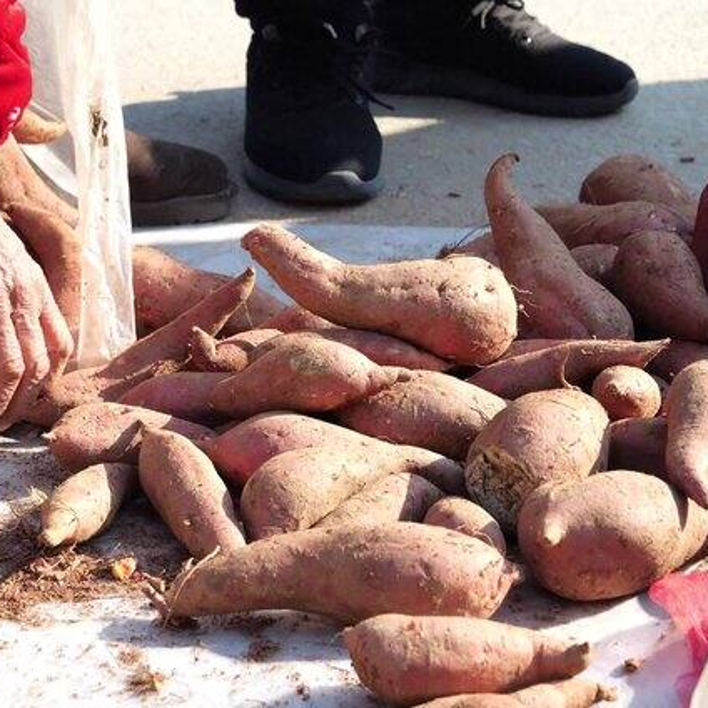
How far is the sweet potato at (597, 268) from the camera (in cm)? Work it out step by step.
Endpoints: (570, 251), (618, 251)
True size ≈ 7.3 cm
Size in the image = 618 − 570 = 48 px
Focal length ≈ 1540 px
Depth = focal length × true size / size in the image = 1540 × 7.3 / 48 = 234.2 cm
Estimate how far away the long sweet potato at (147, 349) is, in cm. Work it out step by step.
Endpoints: (27, 422), (250, 293)
True size ≈ 37.4 cm
Size in the image = √((250 − 27)² + (422 − 293)²) = 258 px
Depth = focal length × true size / size in the image = 1540 × 37.4 / 258 = 223.2 cm
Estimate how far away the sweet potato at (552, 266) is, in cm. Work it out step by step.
Endpoints: (499, 157), (632, 339)
True size ≈ 32.6 cm
Size in the image = √((632 − 499)² + (339 − 157)²) = 225 px
Depth = focal length × true size / size in the image = 1540 × 32.6 / 225 = 223.1 cm
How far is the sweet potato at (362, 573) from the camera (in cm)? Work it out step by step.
Endpoints: (163, 593), (519, 577)
True size ≈ 38.4 cm
Size in the image = √((519 − 163)² + (593 − 577)²) = 356 px
Depth = focal length × true size / size in the image = 1540 × 38.4 / 356 = 166.1 cm
